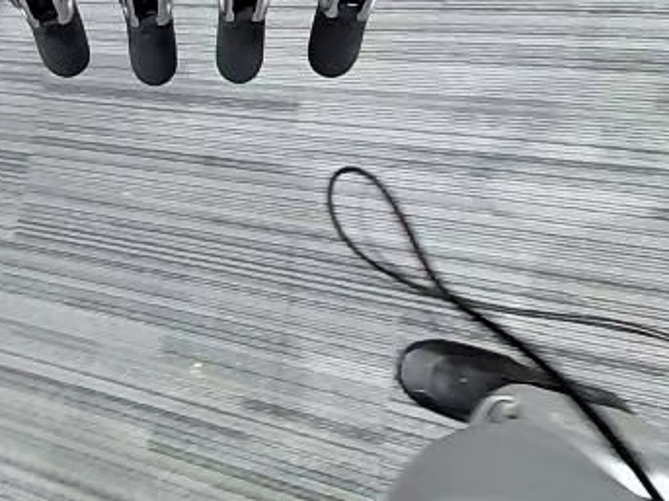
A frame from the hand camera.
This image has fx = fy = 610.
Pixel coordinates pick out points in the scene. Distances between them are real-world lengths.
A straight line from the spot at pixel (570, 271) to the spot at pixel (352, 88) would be 27.4 centimetres long.
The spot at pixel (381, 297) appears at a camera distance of 65.6 centimetres.
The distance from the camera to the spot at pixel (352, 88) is 67.1 centimetres.
